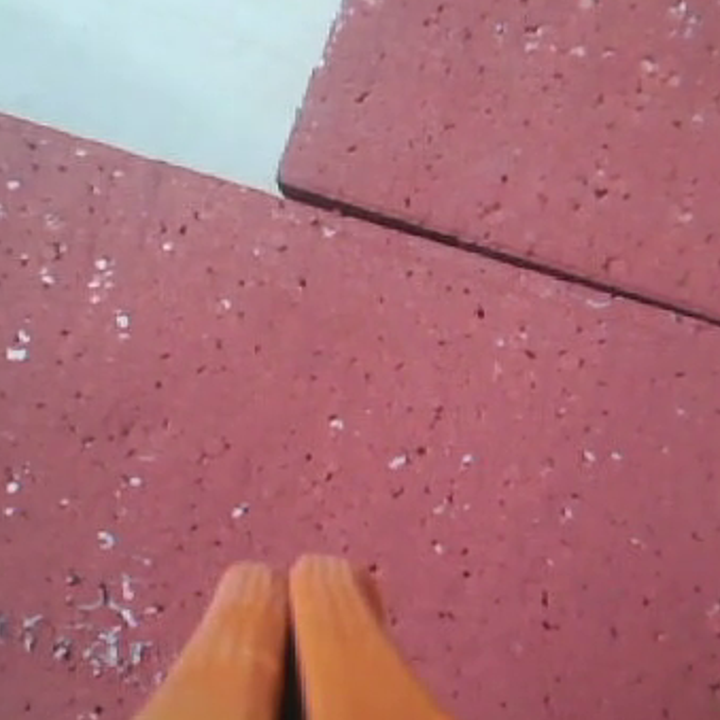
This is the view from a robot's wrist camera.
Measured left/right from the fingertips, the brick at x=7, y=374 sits six centimetres to the left.
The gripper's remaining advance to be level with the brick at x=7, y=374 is ten centimetres.
